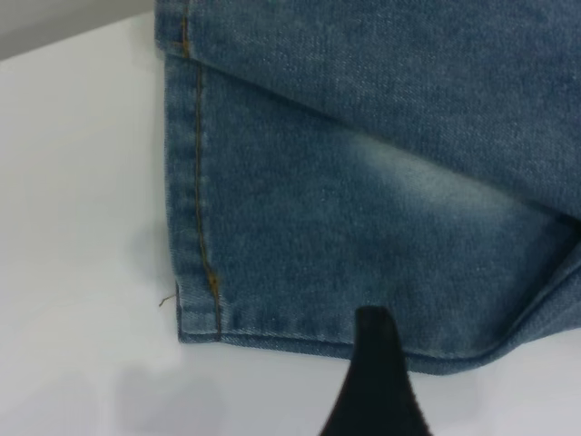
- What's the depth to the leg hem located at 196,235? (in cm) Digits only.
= 23.7
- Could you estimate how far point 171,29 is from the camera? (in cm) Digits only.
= 23.9
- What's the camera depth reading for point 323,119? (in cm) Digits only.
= 24.8
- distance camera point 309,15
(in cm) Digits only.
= 23.9
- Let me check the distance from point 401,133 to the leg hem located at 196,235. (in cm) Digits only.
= 9.8
